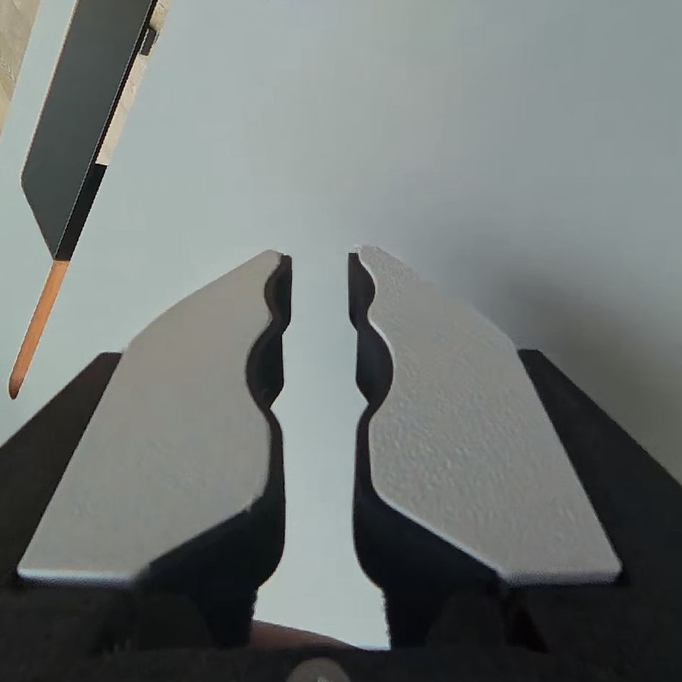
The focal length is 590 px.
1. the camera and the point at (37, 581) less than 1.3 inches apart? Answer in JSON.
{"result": false}
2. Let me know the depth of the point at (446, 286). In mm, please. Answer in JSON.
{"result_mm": 177}
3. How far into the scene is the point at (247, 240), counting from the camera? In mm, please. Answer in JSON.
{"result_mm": 240}
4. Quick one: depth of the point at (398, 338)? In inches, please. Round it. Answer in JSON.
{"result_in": 4}
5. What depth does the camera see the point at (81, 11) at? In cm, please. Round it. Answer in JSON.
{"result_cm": 35}
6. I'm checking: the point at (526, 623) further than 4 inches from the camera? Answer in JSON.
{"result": false}
